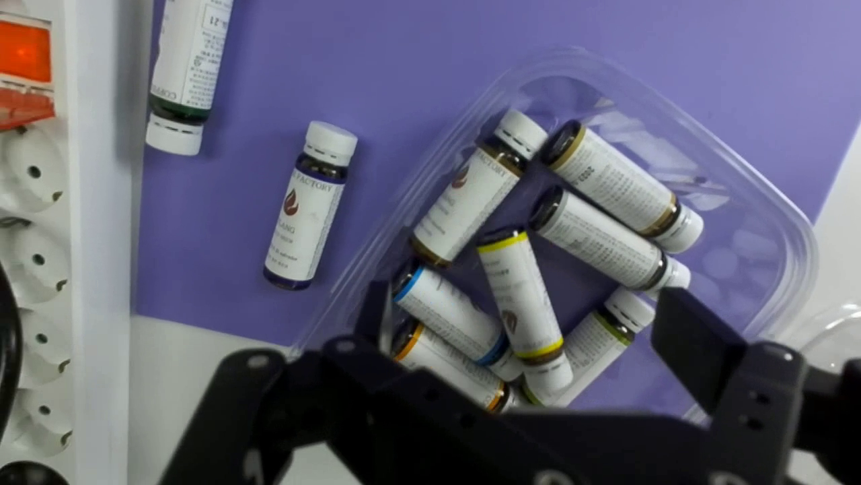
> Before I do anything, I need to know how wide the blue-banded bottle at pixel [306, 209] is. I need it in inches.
The blue-banded bottle at pixel [306, 209]: about 1 in.
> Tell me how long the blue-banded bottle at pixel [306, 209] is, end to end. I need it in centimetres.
My estimate is 8 cm.
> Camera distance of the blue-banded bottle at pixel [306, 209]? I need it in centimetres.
It's 22 cm away.
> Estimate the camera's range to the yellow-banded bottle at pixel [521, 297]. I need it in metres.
Roughly 0.22 m.
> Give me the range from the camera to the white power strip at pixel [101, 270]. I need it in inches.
It's about 9 in away.
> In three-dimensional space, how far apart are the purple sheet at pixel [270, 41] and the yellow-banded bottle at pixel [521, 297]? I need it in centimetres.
The distance is about 16 cm.
